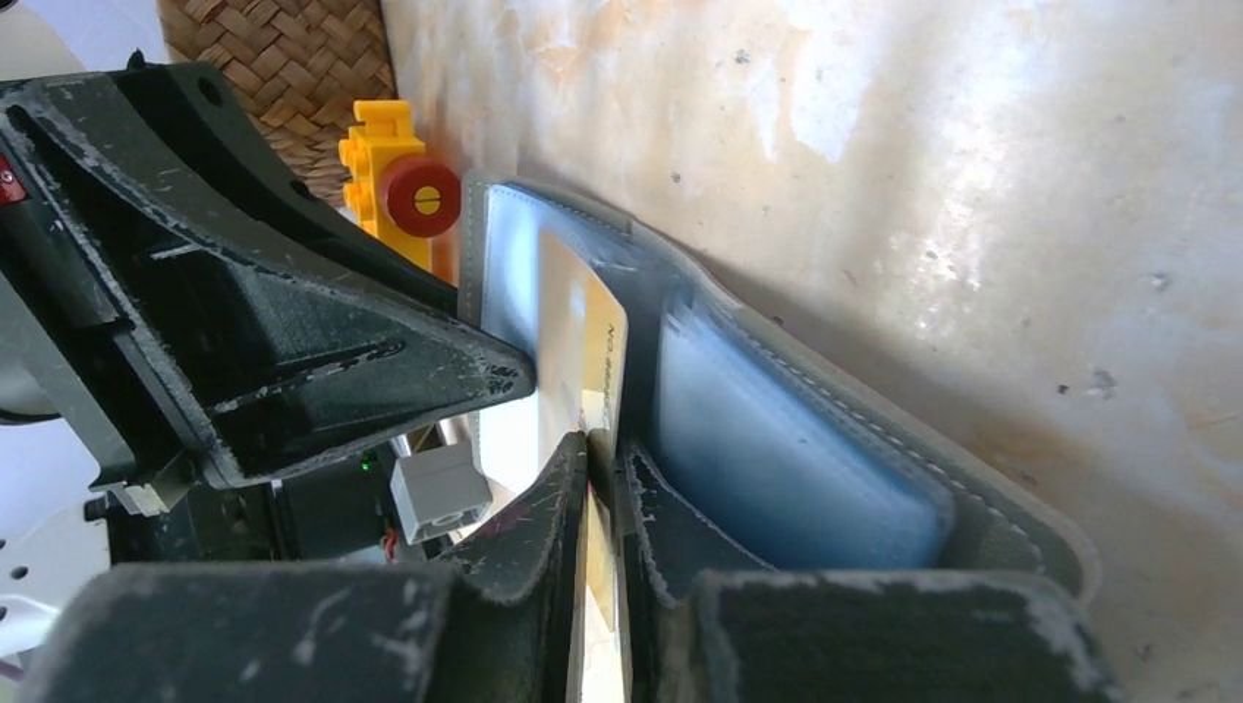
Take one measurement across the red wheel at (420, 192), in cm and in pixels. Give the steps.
Actual size ~ 2.7 cm
Edge pixels: (420, 155), (420, 236)
Size in pixels = 236 - 155 = 81 px
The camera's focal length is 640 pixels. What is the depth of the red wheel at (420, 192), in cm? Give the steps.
Depth = focal length * actual size / size in pixels = 640 * 2.7 / 81 = 21.3 cm
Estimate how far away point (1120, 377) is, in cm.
6.7
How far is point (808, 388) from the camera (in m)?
0.093
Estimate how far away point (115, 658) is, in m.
0.030
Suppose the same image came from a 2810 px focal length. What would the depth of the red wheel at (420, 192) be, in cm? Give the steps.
Depth = focal length * actual size / size in pixels = 2810 * 2.7 / 81 = 93.7 cm
